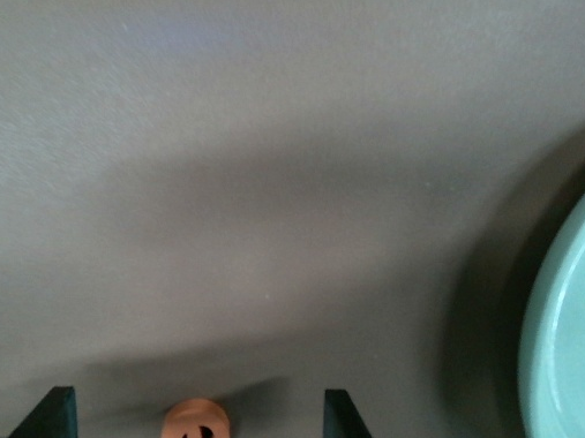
Query: Say whether the arm needs to shift left or right to align with the round mid-blue plate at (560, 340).
Result: Right.
Query: In the wrist-mounted camera's frame, is an up or a down shift needed to point at the round mid-blue plate?
Result: Up.
